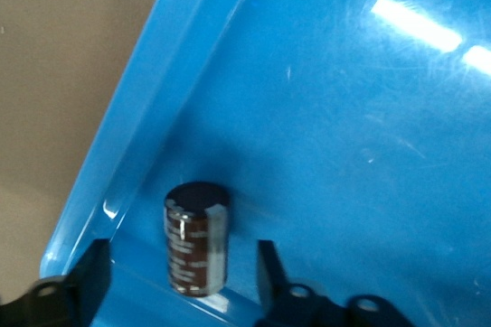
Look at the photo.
(1) To get my fingers lined up with the capacitor near (196, 239), which way and how far do I move sideways? (Unit: cm) Just the number. Count right as positive.
Solution: 0.7
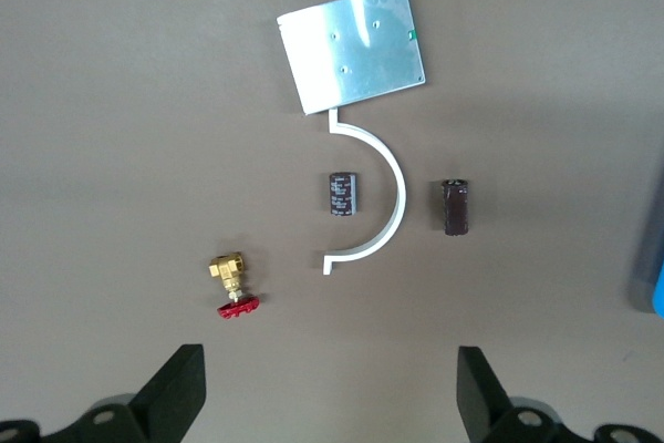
(2) To get my fingers lined up with the brown cylindrical capacitor near (454, 207), which way and how far do I move sideways? (Unit: cm) Just the number. Use signs: + is right.
Solution: 12.1
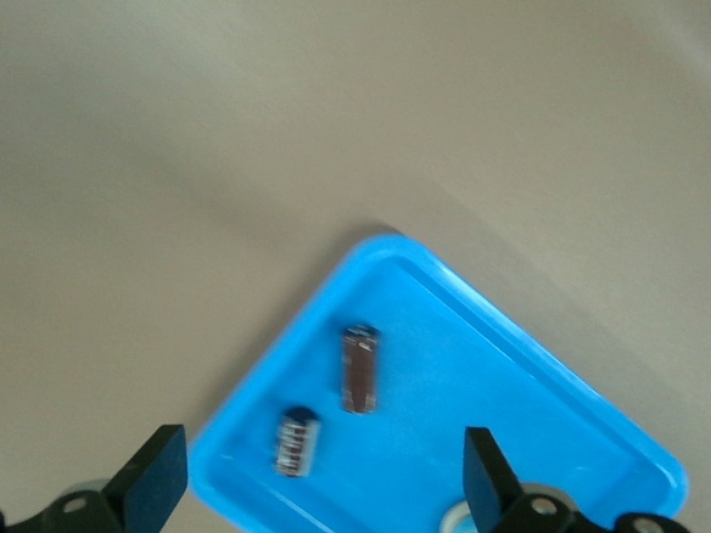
(3) To get my fingers lined up with the brown capacitor near (359, 370), which way and how far do I move sideways? (Unit: cm) Just the number. Count right as positive.
Solution: 1.4
